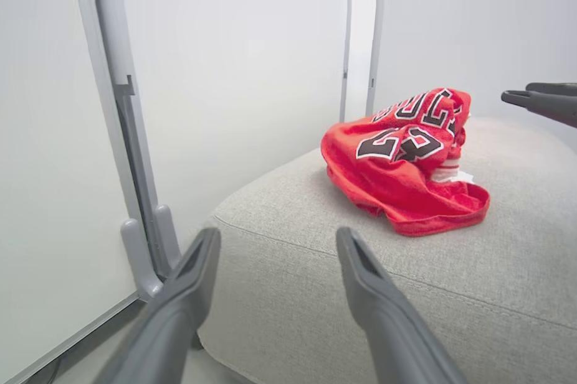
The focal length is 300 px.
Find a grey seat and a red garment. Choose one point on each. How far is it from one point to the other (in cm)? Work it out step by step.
Grey seat: pixel (543, 288), depth ≈ 24.1 cm
Red garment: pixel (394, 148), depth ≈ 32.0 cm
Gap in the image plane ≈ 16.2 cm
Depth gap = 32.0 - 24.1 = 7.9 cm
Total distance = sqrt(gap in the image plane^2 + depth gap^2) = sqrt(16.2^2 + 7.9^2) = 18.0 cm
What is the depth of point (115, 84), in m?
0.522
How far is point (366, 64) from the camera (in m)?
1.308
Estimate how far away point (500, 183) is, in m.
0.382
